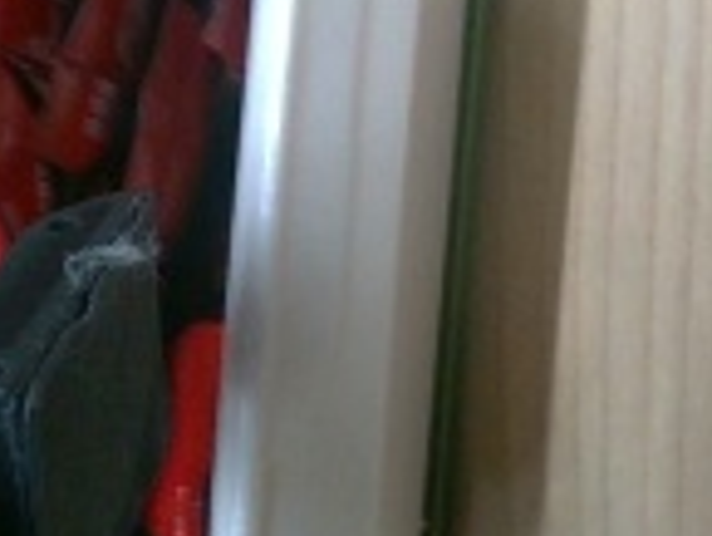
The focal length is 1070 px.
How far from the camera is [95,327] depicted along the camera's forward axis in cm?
7.9

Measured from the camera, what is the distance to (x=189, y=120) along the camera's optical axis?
0.120m

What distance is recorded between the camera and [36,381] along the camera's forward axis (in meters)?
0.070

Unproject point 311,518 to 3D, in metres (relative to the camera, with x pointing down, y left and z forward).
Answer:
(0.028, 0.005, 0.118)

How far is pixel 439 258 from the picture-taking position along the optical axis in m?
0.165

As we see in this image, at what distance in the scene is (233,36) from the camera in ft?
0.386

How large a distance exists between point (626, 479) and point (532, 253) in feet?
0.125

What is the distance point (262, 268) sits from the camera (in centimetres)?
11.3

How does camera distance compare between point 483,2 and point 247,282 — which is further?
point 483,2

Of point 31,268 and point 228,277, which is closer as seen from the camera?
point 31,268

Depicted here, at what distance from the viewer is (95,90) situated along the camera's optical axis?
11.4cm

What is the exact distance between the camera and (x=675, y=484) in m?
0.146

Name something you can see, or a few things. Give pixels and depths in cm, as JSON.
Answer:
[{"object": "white tray", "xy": [351, 145], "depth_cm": 11.8}]

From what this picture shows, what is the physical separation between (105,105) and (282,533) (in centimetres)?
5.0

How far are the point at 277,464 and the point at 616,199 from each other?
69 mm

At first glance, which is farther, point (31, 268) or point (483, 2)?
point (483, 2)

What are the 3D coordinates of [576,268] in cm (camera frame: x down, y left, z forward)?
(0.0, -3.3, 16.2)

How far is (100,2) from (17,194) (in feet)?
0.091
